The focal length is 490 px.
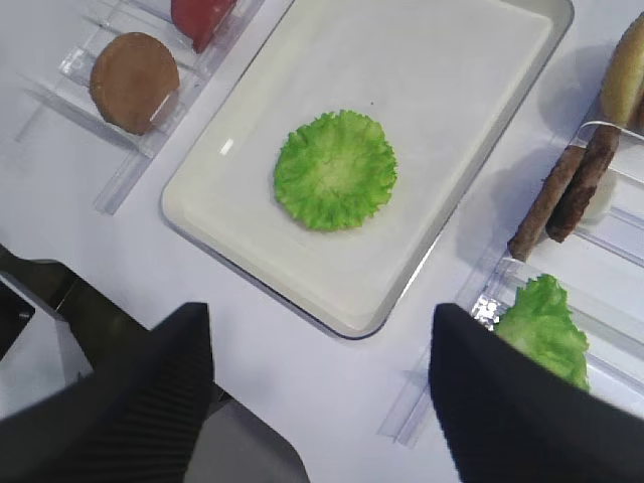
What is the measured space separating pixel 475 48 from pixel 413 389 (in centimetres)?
31.7

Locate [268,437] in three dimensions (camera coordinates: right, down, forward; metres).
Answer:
(-0.048, 0.178, 0.416)

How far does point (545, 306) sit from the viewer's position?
31.9cm

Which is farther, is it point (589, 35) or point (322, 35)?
point (322, 35)

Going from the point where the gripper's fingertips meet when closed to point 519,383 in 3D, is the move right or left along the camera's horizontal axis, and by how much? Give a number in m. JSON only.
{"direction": "right", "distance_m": 0.032}

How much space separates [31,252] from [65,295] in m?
0.057

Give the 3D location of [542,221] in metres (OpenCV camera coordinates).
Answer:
(0.145, -0.003, 0.328)

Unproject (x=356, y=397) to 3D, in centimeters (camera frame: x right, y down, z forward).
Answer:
(2.6, 14.2, 40.7)

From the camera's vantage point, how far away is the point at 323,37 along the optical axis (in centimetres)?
51.2

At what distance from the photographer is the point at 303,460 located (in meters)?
0.403

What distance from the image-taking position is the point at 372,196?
432 millimetres

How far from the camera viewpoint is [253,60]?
19.94 inches

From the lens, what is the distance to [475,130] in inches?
17.55

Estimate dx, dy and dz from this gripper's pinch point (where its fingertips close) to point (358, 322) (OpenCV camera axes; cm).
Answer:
(3.0, 5.8, 30.1)

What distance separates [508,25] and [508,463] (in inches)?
18.73

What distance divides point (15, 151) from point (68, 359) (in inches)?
9.78

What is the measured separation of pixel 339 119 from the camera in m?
0.459

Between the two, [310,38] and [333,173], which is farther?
[310,38]

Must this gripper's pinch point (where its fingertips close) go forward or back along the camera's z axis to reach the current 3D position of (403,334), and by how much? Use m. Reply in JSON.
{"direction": "forward", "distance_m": 0.291}

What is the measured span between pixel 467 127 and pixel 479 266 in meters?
0.128

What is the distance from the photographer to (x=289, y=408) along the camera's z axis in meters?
0.417

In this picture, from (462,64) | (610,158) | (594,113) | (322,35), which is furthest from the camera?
(322,35)

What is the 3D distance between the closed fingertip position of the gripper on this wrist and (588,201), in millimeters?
274

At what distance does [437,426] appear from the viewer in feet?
1.273

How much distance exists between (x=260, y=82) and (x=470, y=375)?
0.461 m

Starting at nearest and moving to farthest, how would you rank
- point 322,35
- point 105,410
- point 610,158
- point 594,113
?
point 105,410 < point 610,158 < point 594,113 < point 322,35
